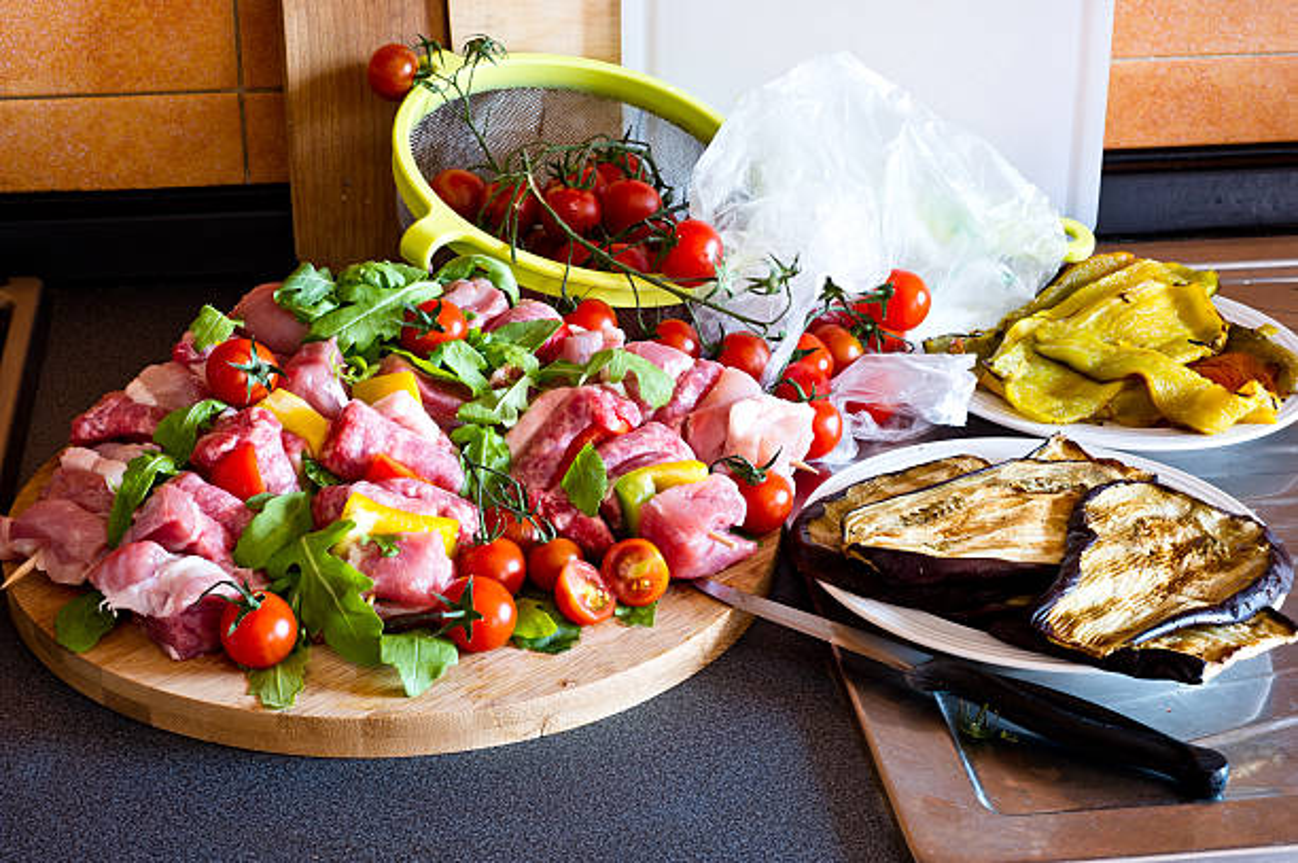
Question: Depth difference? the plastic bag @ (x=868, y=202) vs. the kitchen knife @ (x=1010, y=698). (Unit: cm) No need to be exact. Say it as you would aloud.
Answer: thirty-one centimetres

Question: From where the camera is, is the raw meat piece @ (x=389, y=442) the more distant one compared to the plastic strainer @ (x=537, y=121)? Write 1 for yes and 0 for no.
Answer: 0

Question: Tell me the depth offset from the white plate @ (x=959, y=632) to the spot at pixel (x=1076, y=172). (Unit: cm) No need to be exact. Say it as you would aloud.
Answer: forty-two centimetres

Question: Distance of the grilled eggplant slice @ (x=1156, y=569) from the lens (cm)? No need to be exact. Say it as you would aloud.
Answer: seventy-eight centimetres

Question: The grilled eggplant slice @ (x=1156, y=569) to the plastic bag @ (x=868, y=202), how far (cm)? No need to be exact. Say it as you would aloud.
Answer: thirty-four centimetres

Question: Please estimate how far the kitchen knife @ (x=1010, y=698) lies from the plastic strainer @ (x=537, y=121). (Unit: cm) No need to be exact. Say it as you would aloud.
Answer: fifty-one centimetres

